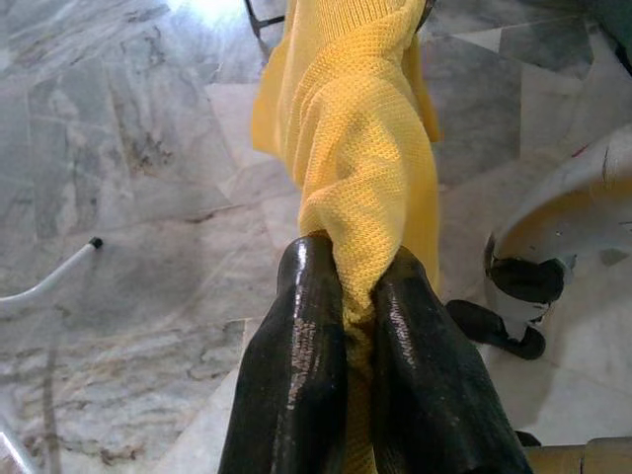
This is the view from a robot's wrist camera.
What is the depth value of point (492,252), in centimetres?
About 48.8 cm
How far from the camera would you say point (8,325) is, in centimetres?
About 98.2 cm
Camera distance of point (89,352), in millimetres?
About 913 mm
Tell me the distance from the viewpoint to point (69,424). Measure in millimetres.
About 847 mm
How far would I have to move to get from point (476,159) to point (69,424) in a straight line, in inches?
About 43.3 in
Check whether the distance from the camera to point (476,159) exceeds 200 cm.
No
